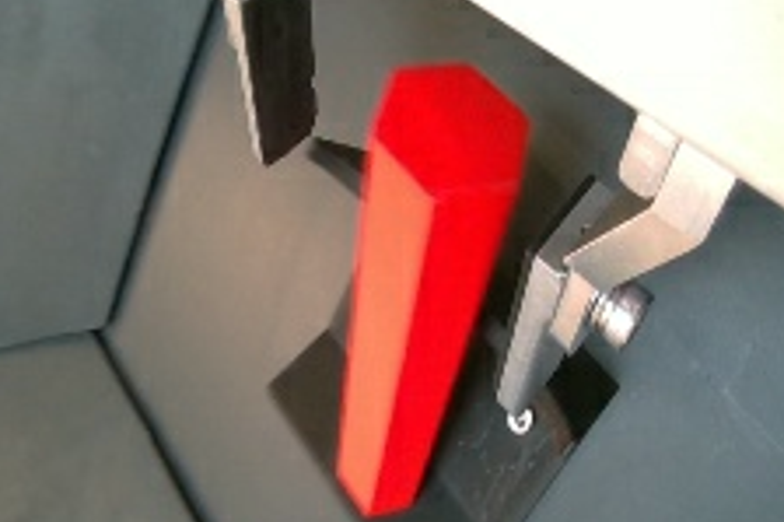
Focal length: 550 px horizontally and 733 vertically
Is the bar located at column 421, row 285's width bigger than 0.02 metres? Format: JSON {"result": true}
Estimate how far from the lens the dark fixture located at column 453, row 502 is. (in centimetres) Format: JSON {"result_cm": 25.4}
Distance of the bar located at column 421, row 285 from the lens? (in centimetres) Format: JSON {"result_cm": 14.3}
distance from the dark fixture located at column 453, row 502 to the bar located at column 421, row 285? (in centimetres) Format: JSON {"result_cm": 13.2}
